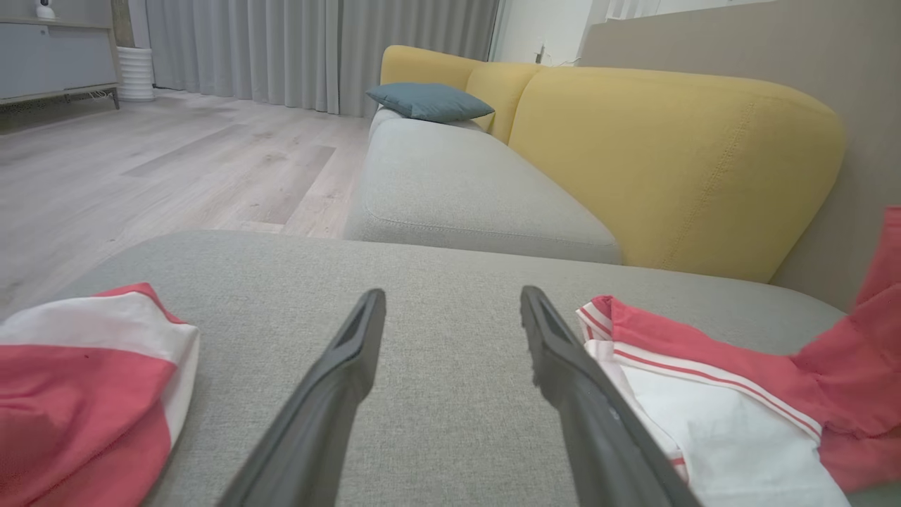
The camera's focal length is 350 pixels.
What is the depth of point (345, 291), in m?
0.329
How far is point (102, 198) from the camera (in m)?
1.133
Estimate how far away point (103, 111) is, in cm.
206.0
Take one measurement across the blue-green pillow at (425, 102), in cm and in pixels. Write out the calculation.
Physical size ≈ 54.8 cm
Edges: (376, 101), (486, 104)
Size in the image = √((486 - 376)² + (104 - 101)²) = 110 px
